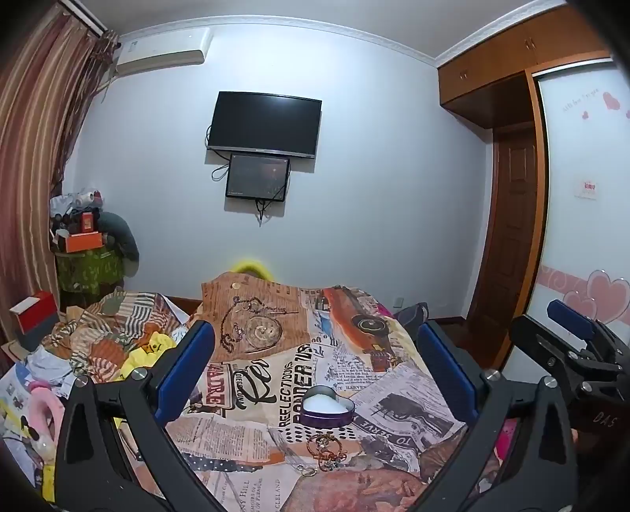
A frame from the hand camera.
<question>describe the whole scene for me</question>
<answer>It's a bedroom seen past black robot arms with blue pads, with a bed under a printed cover in the middle. An open box and some jewelry-like items sit on the bed, and clothes and other clutter are piled on the left. Two dark screens and an air conditioner are mounted on the pale wall behind.</answer>
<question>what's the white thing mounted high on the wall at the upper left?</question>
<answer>It's an air conditioner.</answer>
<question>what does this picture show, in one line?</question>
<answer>A robot's view of a cluttered bedroom, with its black arms reaching over a bed that has a small open box on it.</answer>
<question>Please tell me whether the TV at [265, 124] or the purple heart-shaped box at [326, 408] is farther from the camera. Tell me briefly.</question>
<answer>The TV.</answer>
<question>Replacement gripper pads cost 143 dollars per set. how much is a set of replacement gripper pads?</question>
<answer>A set costs 143 dollars.</answer>
